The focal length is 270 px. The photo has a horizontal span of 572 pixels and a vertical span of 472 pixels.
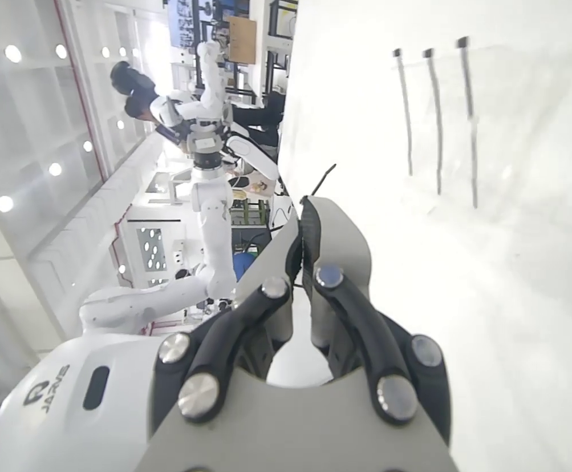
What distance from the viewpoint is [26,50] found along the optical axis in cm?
342.2

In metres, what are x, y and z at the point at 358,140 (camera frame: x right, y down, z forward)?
(0.096, -0.122, 0.315)

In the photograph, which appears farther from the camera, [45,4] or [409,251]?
[45,4]

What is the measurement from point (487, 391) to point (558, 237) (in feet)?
0.353

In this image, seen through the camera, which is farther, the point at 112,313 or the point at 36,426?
the point at 112,313

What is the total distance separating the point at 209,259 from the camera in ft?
2.520

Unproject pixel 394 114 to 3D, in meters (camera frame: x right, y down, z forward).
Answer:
(0.112, -0.123, 0.243)

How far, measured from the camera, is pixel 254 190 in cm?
318.2

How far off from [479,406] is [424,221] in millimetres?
133

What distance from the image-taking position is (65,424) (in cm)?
39.3

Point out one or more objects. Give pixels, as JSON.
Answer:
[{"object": "zip tie", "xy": [325, 174]}]

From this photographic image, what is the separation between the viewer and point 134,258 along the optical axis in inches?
218.22

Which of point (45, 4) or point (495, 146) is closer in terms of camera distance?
point (495, 146)

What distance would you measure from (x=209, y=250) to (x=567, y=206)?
28.54 inches

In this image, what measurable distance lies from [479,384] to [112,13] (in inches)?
255.53

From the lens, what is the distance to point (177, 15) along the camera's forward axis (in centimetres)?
376.0

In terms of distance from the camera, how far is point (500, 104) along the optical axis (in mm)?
144

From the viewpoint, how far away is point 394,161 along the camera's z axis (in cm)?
24.5
